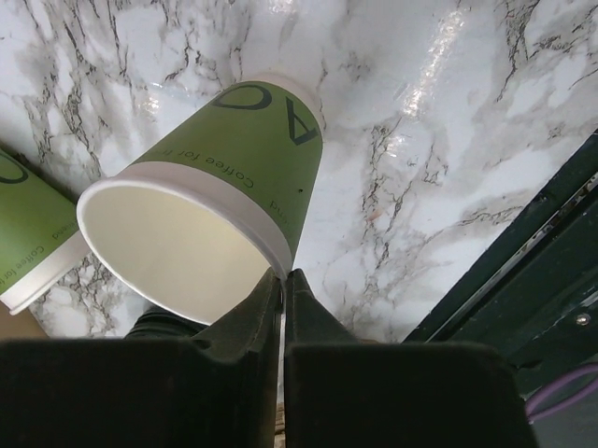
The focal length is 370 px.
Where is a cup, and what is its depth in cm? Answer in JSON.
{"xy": [192, 223], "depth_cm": 17.9}
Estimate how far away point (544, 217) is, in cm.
25.2
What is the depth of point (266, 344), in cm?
7.4
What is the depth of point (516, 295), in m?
0.304
